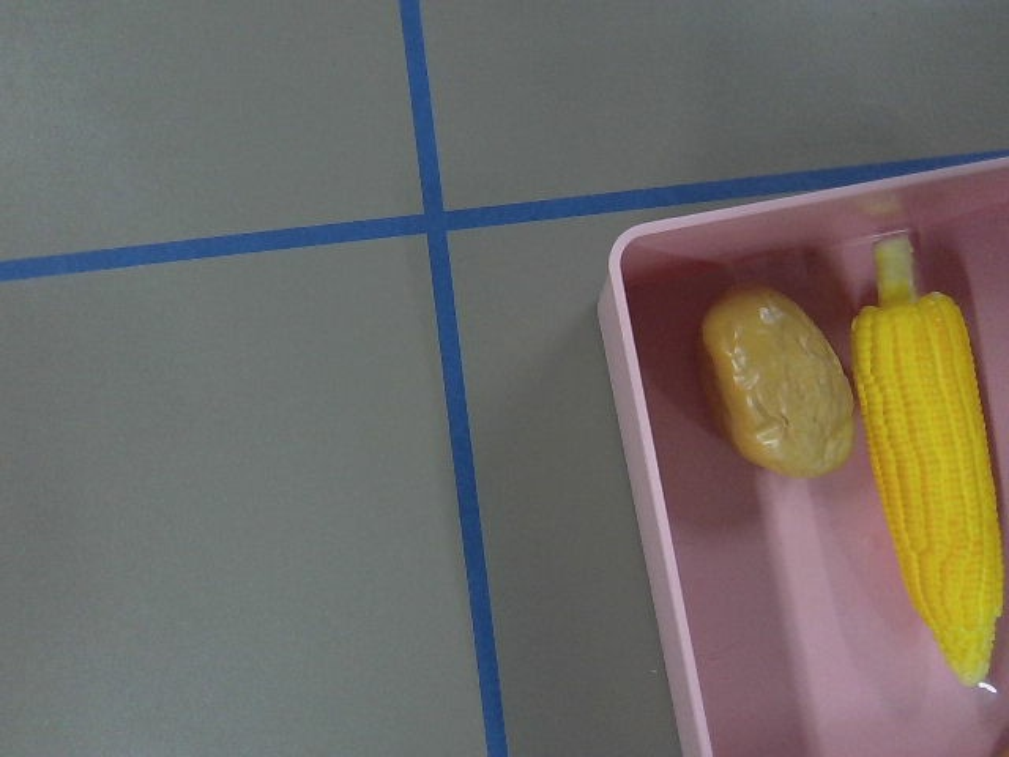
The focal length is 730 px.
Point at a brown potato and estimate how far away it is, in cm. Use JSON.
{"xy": [776, 382], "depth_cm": 32.4}
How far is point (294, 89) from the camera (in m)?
0.373
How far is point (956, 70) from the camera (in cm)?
38.2
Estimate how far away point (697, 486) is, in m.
0.373
